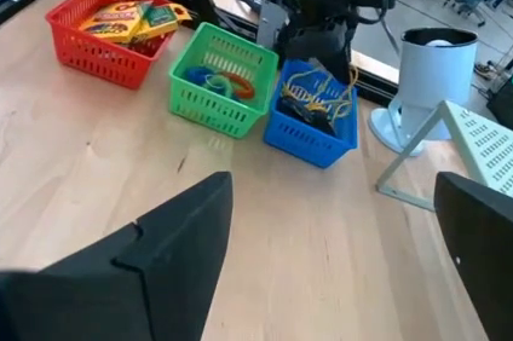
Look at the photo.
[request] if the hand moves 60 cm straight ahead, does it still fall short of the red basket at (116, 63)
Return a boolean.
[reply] false
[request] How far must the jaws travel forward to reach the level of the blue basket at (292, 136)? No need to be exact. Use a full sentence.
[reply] To be level with the blue basket at (292, 136), the gripper must still advance 34 cm.
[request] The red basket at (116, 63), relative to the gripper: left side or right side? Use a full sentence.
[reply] Relative to my fingers, the red basket at (116, 63) is on my left.
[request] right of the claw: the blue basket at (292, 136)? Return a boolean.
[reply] false
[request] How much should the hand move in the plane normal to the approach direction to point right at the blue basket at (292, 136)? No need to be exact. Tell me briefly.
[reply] Shift 2 cm to the left and 13 cm down.
